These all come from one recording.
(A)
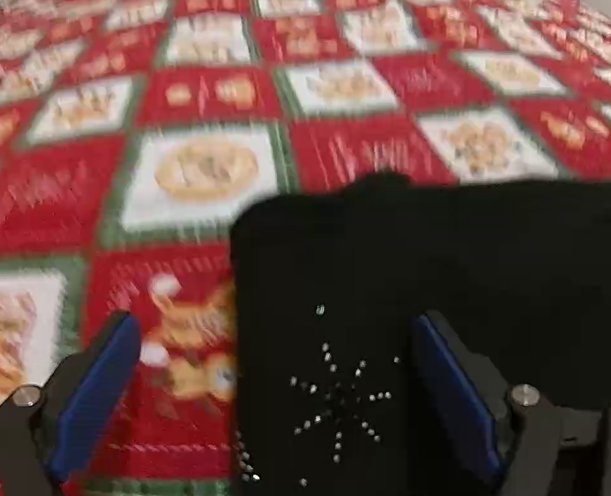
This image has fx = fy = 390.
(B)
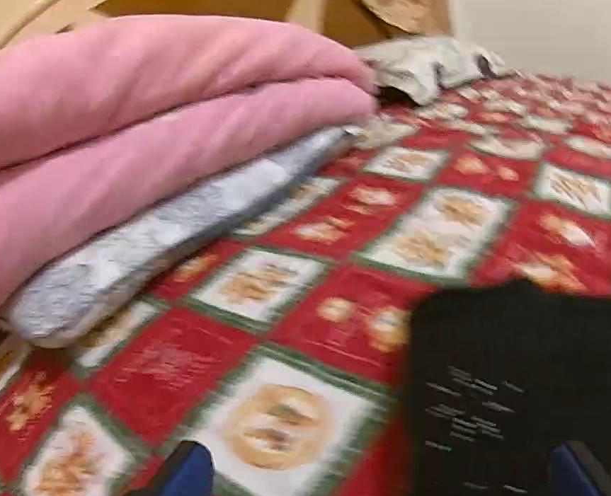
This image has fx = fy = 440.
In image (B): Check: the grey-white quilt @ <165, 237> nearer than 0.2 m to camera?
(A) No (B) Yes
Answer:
A
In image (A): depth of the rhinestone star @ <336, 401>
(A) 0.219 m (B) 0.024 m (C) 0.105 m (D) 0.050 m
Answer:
C
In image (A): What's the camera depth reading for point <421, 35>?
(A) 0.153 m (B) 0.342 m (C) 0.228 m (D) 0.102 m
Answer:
B
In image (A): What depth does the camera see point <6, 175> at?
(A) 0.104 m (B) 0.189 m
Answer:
B
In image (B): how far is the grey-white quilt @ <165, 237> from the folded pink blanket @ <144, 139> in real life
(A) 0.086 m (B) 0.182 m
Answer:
A
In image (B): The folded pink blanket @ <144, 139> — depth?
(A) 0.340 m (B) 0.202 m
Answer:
A
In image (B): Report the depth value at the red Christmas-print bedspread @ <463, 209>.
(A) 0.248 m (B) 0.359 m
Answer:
B
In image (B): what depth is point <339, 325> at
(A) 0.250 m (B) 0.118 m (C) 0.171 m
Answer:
A
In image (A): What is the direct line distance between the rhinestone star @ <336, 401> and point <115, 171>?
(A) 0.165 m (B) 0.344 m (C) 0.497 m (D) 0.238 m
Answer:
A
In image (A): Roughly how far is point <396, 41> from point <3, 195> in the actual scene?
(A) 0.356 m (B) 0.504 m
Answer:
A
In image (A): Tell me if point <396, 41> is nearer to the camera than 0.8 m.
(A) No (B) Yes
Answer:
B
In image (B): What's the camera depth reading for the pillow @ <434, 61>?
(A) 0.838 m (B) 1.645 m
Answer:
A
